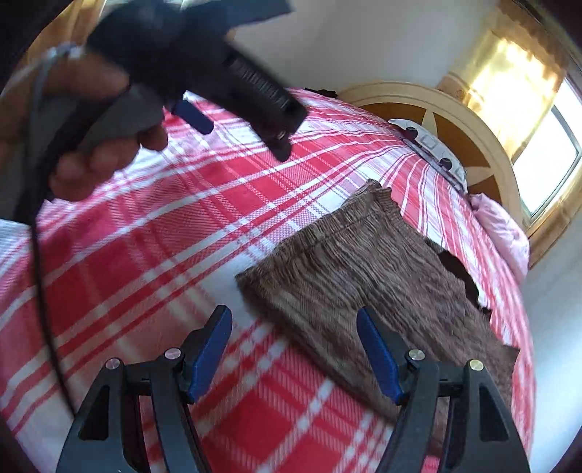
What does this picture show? A brown garment lies on a bed with a red-and-white striped cover, with a hand holding a dark device at the upper left and gripper fingers along the bottom.
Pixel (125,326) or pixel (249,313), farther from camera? Pixel (249,313).
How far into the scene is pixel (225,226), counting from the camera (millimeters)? 166 mm.
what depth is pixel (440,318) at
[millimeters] 193 mm.
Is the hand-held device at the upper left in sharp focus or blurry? Blurry
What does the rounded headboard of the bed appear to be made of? Wood
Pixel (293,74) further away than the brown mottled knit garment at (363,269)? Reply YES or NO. YES.
